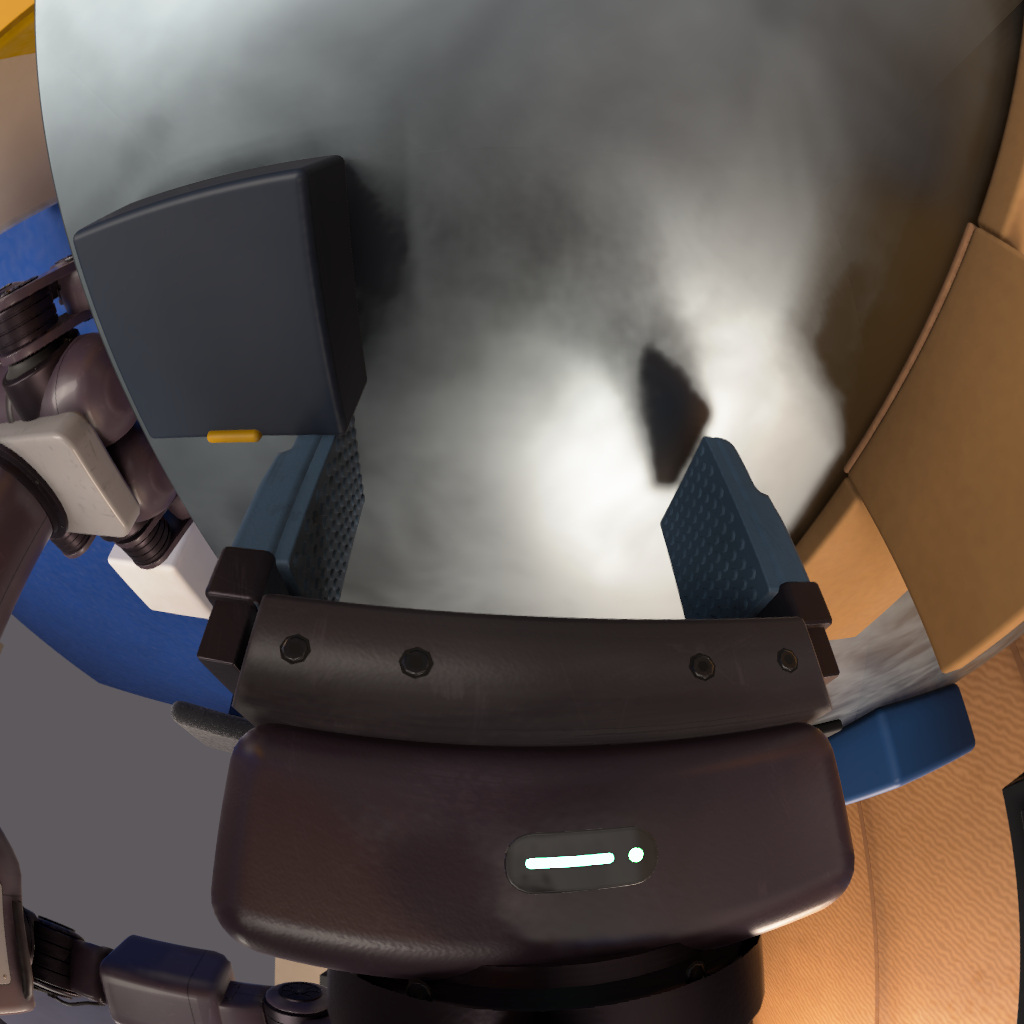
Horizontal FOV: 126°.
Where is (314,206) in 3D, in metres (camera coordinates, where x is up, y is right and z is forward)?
(0.053, -0.034, 0.064)

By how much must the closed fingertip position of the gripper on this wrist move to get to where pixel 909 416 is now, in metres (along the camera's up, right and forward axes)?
(0.017, 0.119, -0.026)

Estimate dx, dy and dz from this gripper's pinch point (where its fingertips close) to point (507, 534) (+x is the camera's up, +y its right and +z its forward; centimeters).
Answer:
(-2.1, -0.6, 3.5)

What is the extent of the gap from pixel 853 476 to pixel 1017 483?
6.9 centimetres

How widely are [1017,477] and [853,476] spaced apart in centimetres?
6.9

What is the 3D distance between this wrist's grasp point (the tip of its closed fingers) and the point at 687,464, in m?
0.053

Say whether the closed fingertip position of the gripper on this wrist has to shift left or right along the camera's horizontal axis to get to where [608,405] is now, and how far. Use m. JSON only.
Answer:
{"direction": "right", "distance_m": 0.023}

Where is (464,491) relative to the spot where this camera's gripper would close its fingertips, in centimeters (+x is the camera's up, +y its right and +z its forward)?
(-0.6, -1.9, 1.8)

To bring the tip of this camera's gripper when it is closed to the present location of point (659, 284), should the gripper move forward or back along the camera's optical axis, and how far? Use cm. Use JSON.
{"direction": "back", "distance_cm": 3.4}

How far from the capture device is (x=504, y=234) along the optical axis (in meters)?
0.088

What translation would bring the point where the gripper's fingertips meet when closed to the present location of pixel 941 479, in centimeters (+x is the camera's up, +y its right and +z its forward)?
(-0.3, 11.9, -3.8)

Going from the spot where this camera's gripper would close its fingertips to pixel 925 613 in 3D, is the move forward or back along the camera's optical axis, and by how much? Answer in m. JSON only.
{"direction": "back", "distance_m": 0.035}

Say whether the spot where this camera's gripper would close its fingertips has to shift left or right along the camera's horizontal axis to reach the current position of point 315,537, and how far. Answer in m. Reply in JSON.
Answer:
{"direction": "left", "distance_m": 0.045}

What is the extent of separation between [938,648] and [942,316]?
0.096 metres

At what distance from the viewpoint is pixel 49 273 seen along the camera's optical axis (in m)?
0.294

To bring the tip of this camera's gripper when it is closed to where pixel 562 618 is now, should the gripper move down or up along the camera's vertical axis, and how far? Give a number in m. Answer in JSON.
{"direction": "down", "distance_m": 0.029}

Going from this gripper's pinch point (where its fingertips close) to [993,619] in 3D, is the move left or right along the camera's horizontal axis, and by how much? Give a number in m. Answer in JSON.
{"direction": "right", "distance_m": 0.119}

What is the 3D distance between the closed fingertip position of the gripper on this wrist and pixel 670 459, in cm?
4.6

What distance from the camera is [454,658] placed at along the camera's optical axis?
0.205 ft

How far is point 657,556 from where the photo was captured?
17.8 centimetres
